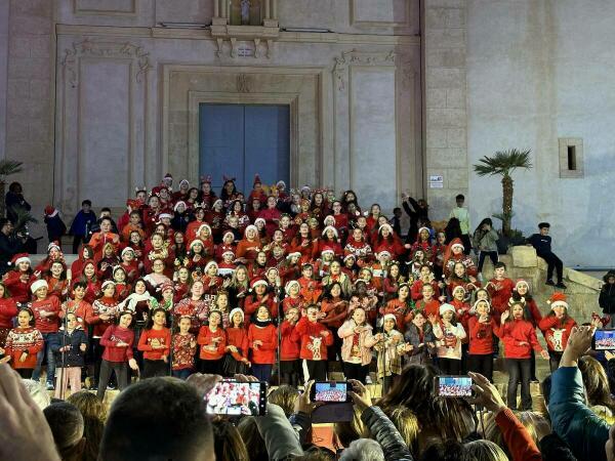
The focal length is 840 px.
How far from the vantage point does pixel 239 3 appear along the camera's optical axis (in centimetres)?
2158

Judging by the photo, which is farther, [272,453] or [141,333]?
[141,333]

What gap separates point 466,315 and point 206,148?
10.9m

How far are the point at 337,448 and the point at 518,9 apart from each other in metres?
19.5

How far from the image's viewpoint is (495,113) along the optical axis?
71.8 ft

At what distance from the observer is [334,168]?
21625mm

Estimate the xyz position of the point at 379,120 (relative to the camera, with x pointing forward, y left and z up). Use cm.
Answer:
(2180, -188, 286)

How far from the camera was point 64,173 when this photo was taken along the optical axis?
2056cm

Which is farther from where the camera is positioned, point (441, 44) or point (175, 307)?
point (441, 44)

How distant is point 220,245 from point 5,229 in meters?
4.20

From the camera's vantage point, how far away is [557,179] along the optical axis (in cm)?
2195

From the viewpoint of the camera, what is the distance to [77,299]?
1278 centimetres

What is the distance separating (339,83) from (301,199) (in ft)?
16.3

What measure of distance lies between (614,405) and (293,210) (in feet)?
45.2

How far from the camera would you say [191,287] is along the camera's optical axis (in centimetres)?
1352

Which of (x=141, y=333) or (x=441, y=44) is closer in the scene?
(x=141, y=333)

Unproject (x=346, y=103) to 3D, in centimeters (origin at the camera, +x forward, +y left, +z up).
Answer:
(2178, -102, 328)

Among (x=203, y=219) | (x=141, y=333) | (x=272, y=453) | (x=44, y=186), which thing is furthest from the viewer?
(x=44, y=186)

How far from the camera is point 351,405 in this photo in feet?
14.0

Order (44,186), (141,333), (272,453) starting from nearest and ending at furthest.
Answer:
1. (272,453)
2. (141,333)
3. (44,186)

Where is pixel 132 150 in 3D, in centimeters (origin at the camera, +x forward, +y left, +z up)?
(2098, 437, 201)

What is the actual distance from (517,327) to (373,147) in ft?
34.0

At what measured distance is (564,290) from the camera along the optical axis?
1686 centimetres
